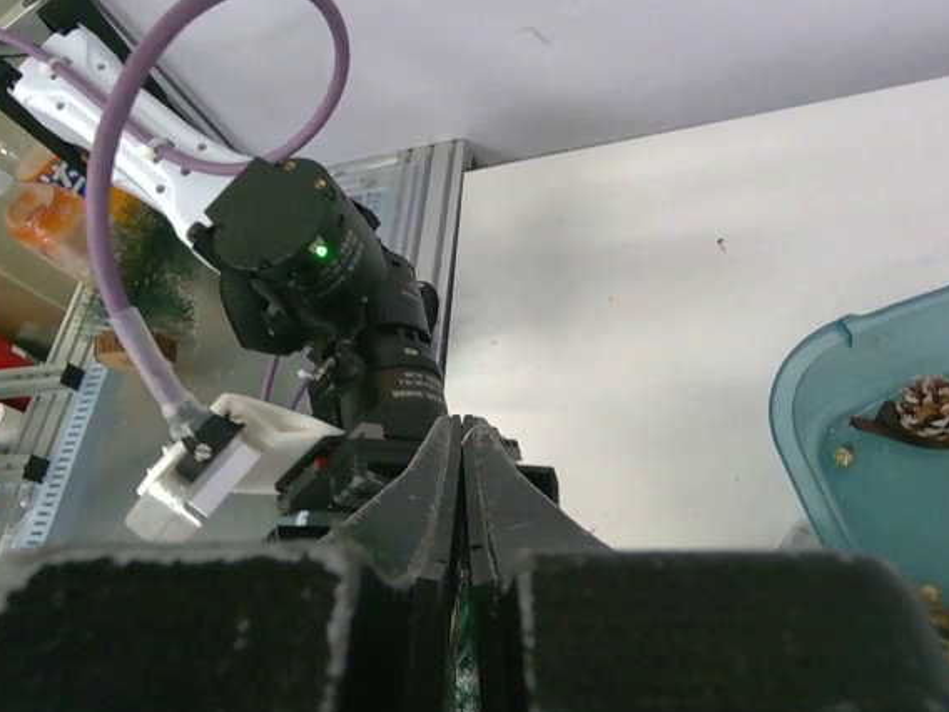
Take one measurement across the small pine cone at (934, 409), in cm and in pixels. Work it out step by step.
Physical size: about 4.3 cm
Endpoints: (934, 376), (934, 438)
Size in pixels = 438 - 376 = 62 px
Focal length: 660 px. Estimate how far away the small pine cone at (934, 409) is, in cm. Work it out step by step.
Depth = focal length * physical size / size in pixels = 660 * 4.3 / 62 = 45.8 cm
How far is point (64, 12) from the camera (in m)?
0.418
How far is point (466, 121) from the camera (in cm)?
76.9
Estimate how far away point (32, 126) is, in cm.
43.9
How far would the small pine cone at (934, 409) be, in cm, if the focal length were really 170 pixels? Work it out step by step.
Depth = focal length * physical size / size in pixels = 170 * 4.3 / 62 = 11.8 cm
